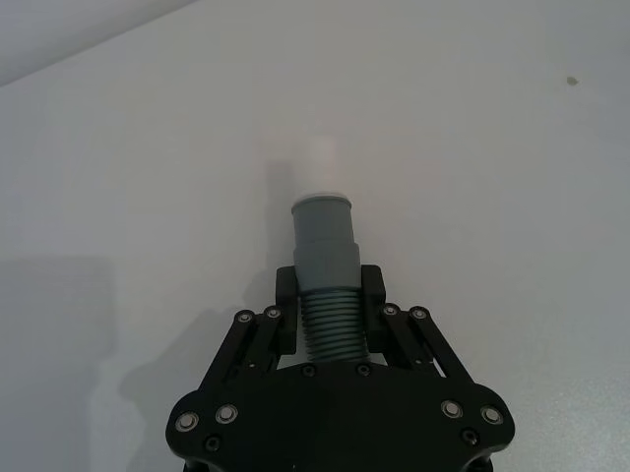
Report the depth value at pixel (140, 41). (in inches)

8.5in

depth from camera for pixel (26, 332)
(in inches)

6.1in

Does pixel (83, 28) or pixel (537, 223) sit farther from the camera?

Pixel (83, 28)

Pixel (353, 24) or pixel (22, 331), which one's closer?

Pixel (22, 331)

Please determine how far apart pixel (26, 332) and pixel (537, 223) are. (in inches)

8.9in

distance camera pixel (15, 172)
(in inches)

7.1in

